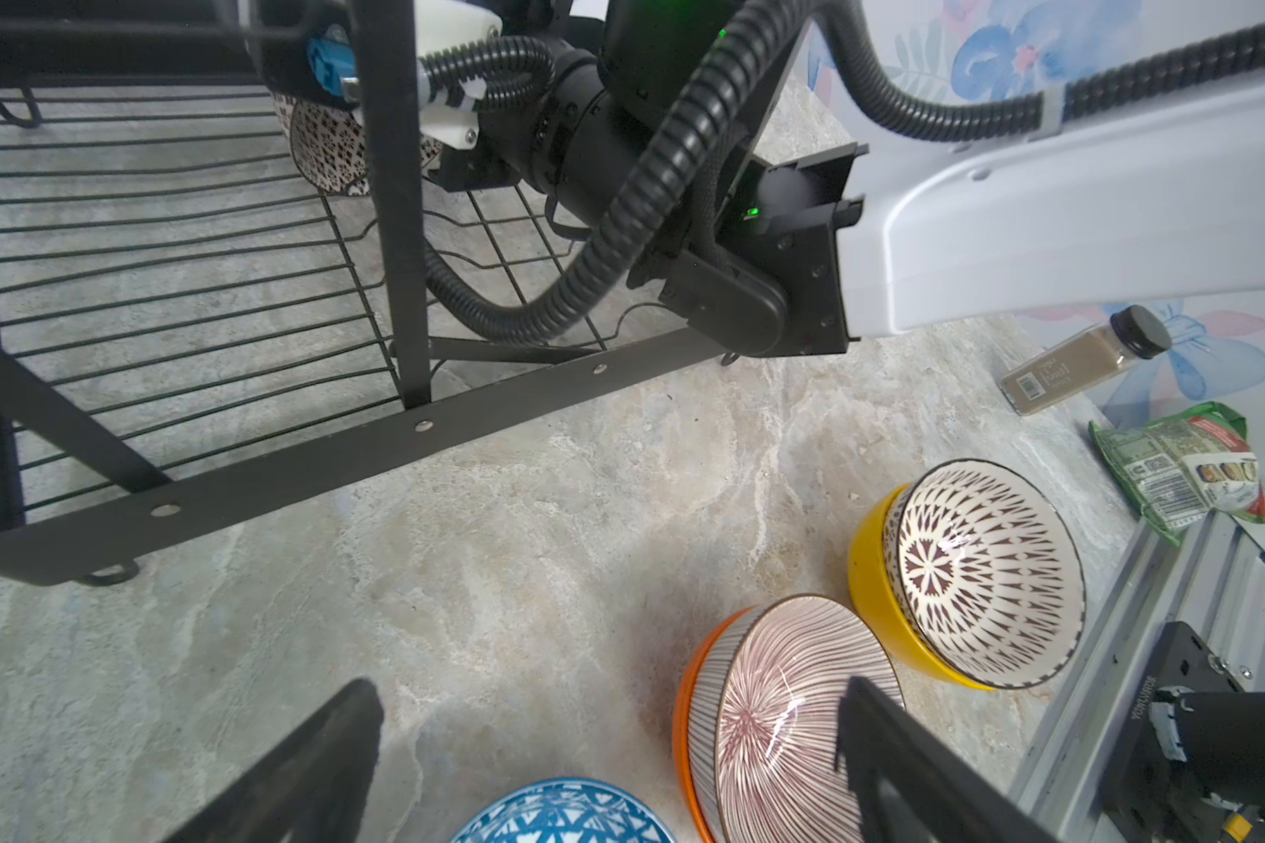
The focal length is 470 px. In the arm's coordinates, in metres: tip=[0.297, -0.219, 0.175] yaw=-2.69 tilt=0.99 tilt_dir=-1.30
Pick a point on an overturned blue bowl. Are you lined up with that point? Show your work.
Overturned blue bowl: pixel (563, 813)
Where the gripper would land if it went straight down: (514, 707)
Gap right in the picture ≈ 0.017 m
Gap up in the picture ≈ -0.035 m
Picture right, in the arm's axes = (cos(yaw), sin(yaw)) = (cos(-2.69), sin(-2.69)) = (-0.900, -0.436)
Picture up, in the arm's axes = (-sin(yaw), cos(yaw)) = (0.436, -0.900)
Move = gap right × picture right + gap up × picture up = 0.017 × (-0.900, -0.436) + (-0.035) × (0.436, -0.900) = (-0.031, 0.024) m
Target = tip + move = (0.297, -0.219) + (-0.031, 0.024) = (0.266, -0.195) m
Length of the move = √((-0.031)² + 0.024²) = 0.039 m
Lined up (within 0.02 m)? 0.039 ≥ 0.02, so no
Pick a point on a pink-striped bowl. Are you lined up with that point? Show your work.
Pink-striped bowl: pixel (787, 722)
Where the gripper would land if it went straight down: (514, 707)
Gap right in the picture ≈ 0.136 m
Gap up in the picture ≈ -0.007 m
Picture right, in the arm's axes = (cos(yaw), sin(yaw)) = (cos(-2.69), sin(-2.69)) = (-0.900, -0.436)
Picture up, in the arm's axes = (-sin(yaw), cos(yaw)) = (0.436, -0.900)
Move = gap right × picture right + gap up × picture up = 0.136 × (-0.900, -0.436) + (-0.007) × (0.436, -0.900) = (-0.125, -0.053) m
Target = tip + move = (0.297, -0.219) + (-0.125, -0.053) = (0.172, -0.272) m
Length of the move = √((-0.125)² + (-0.053)²) = 0.136 m
Lined up (within 0.02 m)? 0.136 ≥ 0.02, so no
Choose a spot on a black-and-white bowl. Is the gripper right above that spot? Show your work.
Black-and-white bowl: pixel (984, 569)
Where the gripper would land if it went straight down: (514, 707)
Gap right in the picture ≈ 0.284 m
Gap up in the picture ≈ 0.070 m
Picture right, in the arm's axes = (cos(yaw), sin(yaw)) = (cos(-2.69), sin(-2.69)) = (-0.900, -0.436)
Picture up, in the arm's axes = (-sin(yaw), cos(yaw)) = (0.436, -0.900)
Move = gap right × picture right + gap up × picture up = 0.284 × (-0.900, -0.436) + 0.070 × (0.436, -0.900) = (-0.225, -0.187) m
Target = tip + move = (0.297, -0.219) + (-0.225, -0.187) = (0.072, -0.406) m
Length of the move = √((-0.225)² + (-0.187)²) = 0.293 m
Lined up (within 0.02 m)? 0.293 ≥ 0.02, so no
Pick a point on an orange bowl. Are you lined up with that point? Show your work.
Orange bowl: pixel (683, 722)
Where the gripper would land if it went straight down: (514, 707)
Gap right in the picture ≈ 0.066 m
Gap up in the picture ≈ -0.005 m
Picture right, in the arm's axes = (cos(yaw), sin(yaw)) = (cos(-2.69), sin(-2.69)) = (-0.900, -0.436)
Picture up, in the arm's axes = (-sin(yaw), cos(yaw)) = (0.436, -0.900)
Move = gap right × picture right + gap up × picture up = 0.066 × (-0.900, -0.436) + (-0.005) × (0.436, -0.900) = (-0.062, -0.024) m
Target = tip + move = (0.297, -0.219) + (-0.062, -0.024) = (0.235, -0.243) m
Length of the move = √((-0.062)² + (-0.024)²) = 0.066 m
Lined up (within 0.02 m)? 0.066 ≥ 0.02, so no
